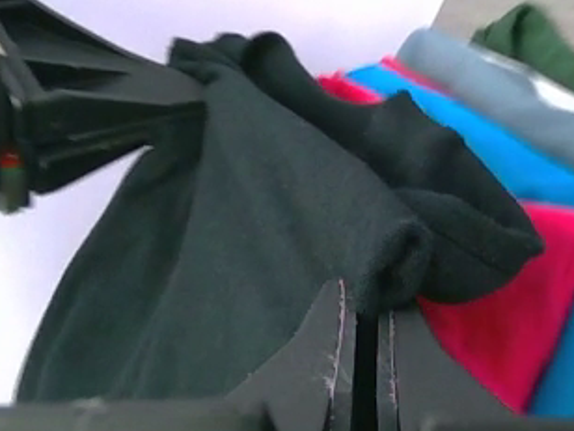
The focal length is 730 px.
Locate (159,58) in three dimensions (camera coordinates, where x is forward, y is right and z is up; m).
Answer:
(0.456, -0.076, 0.095)

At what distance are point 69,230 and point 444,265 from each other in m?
0.365

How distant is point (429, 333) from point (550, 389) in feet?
0.260

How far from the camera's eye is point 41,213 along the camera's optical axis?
453mm

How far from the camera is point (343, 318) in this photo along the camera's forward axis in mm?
123

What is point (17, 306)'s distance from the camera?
460mm

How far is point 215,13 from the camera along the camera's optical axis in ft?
1.519

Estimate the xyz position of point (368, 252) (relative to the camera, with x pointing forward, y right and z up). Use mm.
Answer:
(126, 14, -6)

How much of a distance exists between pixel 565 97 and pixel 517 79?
0.023m

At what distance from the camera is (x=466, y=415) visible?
8.1 cm

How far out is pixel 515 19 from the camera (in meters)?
0.361

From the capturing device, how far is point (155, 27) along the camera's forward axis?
17.78 inches

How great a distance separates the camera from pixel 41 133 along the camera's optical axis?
280mm

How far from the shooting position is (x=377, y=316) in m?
0.123

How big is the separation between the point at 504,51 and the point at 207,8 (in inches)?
7.57

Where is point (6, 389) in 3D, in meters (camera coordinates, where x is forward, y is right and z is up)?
(0.468, -0.169, -0.106)
